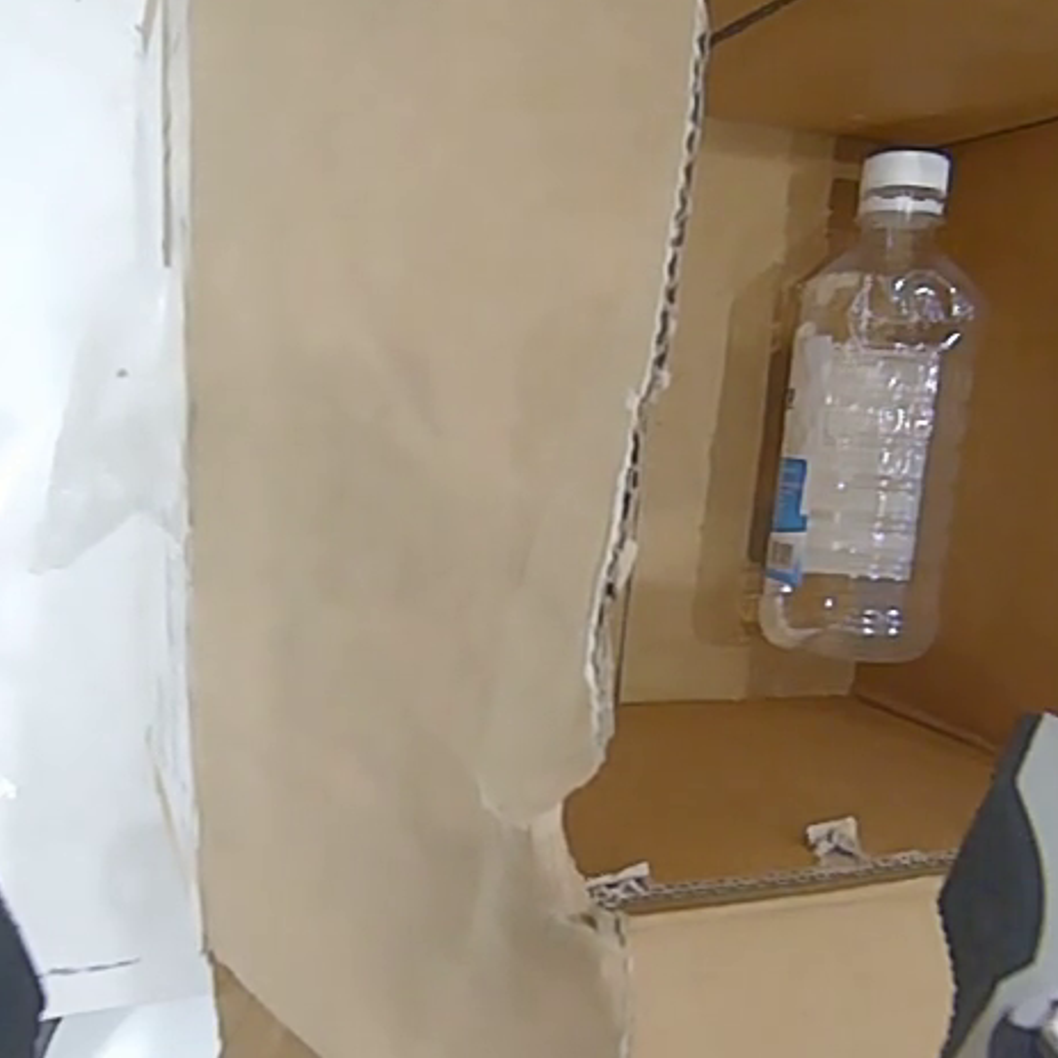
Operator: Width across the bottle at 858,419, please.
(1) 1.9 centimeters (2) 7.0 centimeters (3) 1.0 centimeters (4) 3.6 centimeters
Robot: (2) 7.0 centimeters
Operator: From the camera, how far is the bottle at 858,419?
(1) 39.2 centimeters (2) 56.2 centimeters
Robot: (1) 39.2 centimeters
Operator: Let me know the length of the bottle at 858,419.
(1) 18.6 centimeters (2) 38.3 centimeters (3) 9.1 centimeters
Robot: (1) 18.6 centimeters
